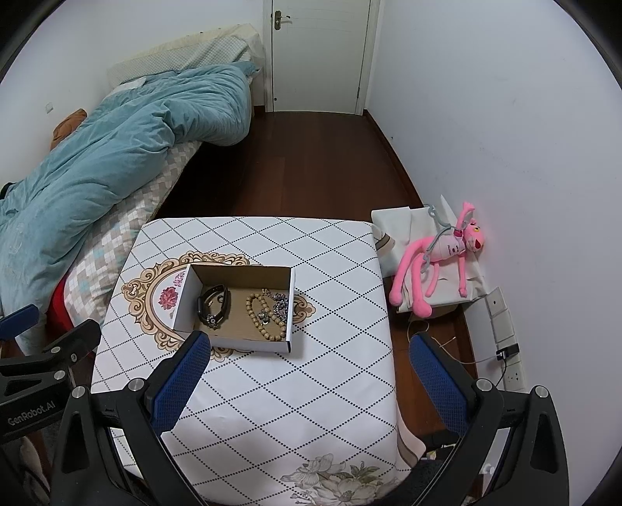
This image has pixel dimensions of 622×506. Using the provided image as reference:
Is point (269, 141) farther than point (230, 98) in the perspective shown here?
Yes

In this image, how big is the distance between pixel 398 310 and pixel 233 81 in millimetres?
1489

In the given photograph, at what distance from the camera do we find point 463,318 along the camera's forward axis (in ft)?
2.566

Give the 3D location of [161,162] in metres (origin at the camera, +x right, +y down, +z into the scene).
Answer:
(-0.452, -0.311, 0.583)

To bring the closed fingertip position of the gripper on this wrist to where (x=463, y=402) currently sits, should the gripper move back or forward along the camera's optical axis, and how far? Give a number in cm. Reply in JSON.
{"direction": "back", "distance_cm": 7.0}

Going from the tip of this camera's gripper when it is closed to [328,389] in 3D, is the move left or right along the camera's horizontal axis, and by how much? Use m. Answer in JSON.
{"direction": "right", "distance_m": 0.028}

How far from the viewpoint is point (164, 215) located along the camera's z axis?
1.122 metres

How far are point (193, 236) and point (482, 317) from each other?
924 mm

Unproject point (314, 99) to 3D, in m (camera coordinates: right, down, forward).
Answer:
(0.044, -1.518, 1.827)

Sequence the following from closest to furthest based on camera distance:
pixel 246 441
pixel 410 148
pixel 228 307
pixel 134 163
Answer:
pixel 246 441
pixel 228 307
pixel 134 163
pixel 410 148

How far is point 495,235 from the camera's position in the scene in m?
0.611

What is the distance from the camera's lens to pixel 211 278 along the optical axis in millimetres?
396

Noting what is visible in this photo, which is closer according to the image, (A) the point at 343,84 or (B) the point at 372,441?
(B) the point at 372,441

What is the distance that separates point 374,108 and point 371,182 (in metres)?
0.943

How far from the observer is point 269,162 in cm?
140.6

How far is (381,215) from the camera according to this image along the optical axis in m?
0.881

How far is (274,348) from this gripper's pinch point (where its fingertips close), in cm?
23.3

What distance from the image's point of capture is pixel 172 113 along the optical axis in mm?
581

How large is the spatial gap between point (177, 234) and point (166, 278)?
0.380ft

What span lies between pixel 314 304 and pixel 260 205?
88.8 cm

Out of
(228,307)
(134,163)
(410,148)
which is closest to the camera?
(228,307)

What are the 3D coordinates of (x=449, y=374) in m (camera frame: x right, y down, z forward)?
(0.053, 0.041, 0.072)

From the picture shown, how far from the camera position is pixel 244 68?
123.6cm

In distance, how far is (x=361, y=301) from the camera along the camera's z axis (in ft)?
1.377

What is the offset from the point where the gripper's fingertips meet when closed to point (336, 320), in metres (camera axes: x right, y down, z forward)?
(0.045, 0.059, 0.269)

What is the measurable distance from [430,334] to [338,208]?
742mm

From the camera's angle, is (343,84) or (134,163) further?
(343,84)
